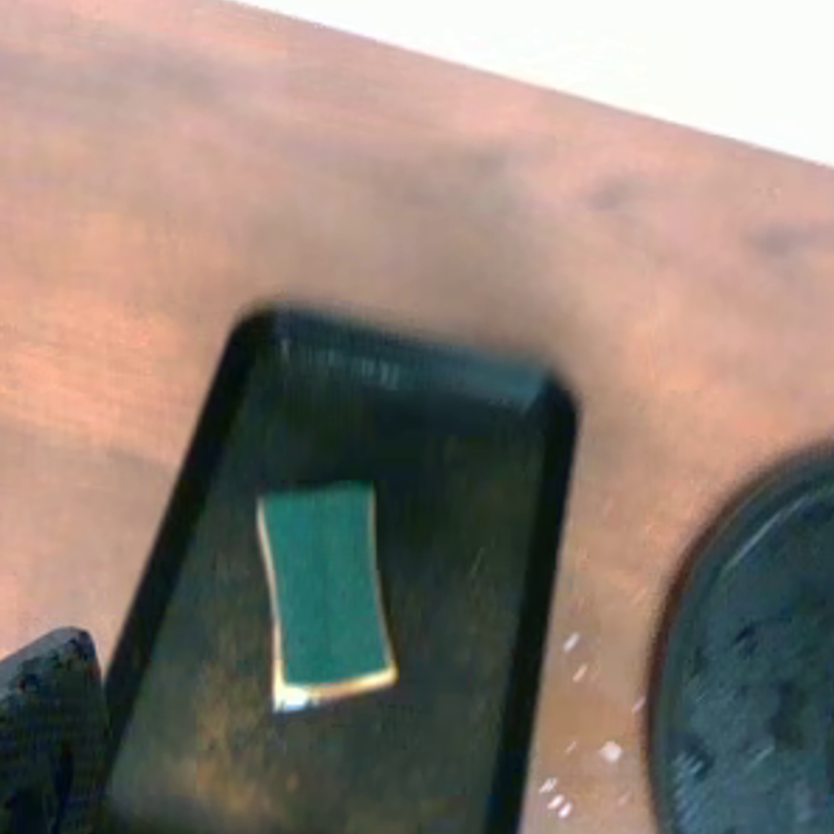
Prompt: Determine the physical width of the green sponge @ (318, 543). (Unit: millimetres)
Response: 47

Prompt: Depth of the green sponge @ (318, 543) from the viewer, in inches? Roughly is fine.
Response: 17

